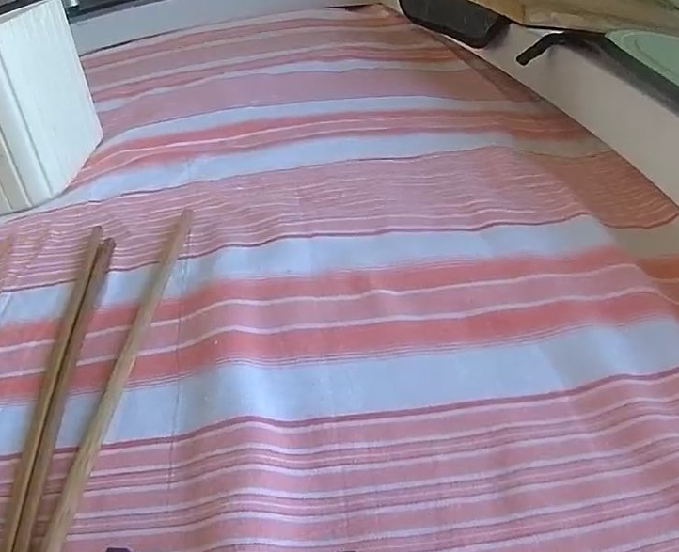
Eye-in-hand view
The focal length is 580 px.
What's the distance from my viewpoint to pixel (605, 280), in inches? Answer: 9.3 inches.
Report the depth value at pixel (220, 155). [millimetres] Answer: 358 millimetres.
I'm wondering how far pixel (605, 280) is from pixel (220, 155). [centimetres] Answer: 23.7 centimetres.
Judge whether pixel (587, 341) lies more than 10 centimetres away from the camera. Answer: Yes.
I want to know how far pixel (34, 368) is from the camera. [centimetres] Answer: 21.2 centimetres.
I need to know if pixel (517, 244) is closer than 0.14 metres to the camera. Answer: No.
